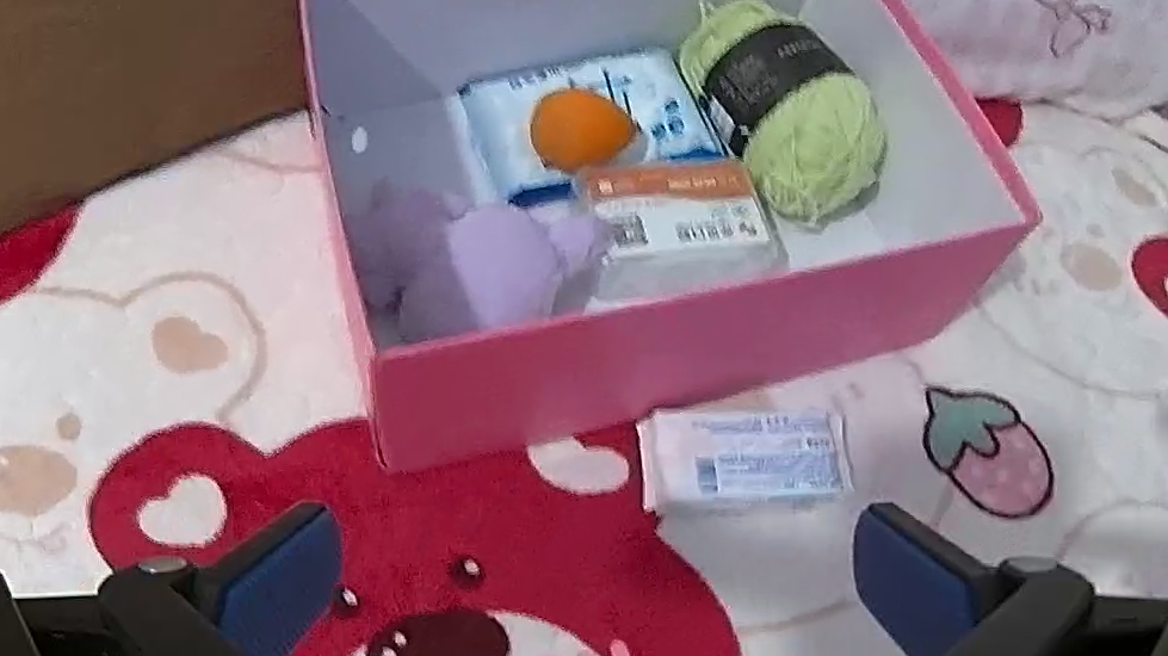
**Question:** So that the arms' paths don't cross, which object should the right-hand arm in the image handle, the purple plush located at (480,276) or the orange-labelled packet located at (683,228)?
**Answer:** the orange-labelled packet

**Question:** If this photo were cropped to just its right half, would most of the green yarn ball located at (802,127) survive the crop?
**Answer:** yes

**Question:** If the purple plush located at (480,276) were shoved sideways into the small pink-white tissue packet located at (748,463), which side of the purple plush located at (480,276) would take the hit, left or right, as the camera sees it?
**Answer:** right

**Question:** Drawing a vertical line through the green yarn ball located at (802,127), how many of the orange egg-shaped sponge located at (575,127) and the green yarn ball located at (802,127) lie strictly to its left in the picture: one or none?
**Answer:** one

